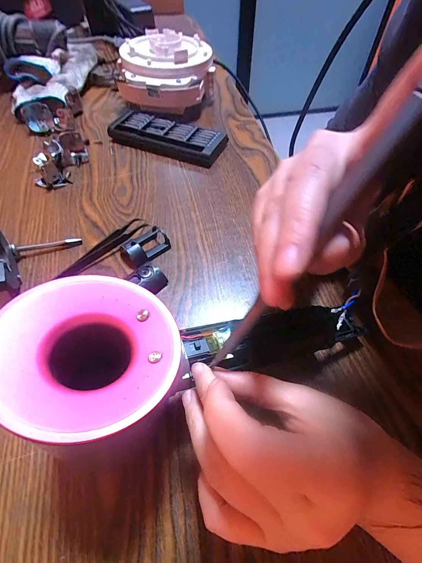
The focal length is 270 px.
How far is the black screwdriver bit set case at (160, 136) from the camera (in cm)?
37.8
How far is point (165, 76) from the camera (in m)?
0.385
